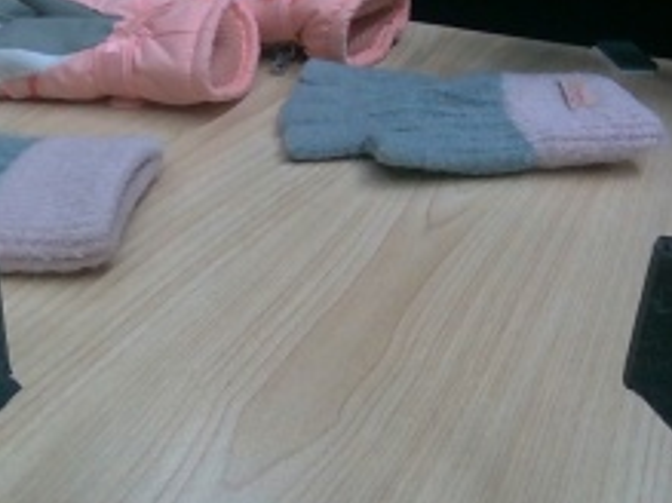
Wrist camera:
Report the depth difference of the point at (645, 191) with respect to the point at (72, 259). (Unit: cm) -> 6.8 cm
I wonder if the point at (661, 87) is further away from the camera than the point at (53, 219). -> Yes
Could you figure out which of the point at (630, 249) and the point at (378, 391) is farther away? -> The point at (630, 249)
distance from camera to the point at (247, 476)? (Unit: cm) -> 15.6 cm
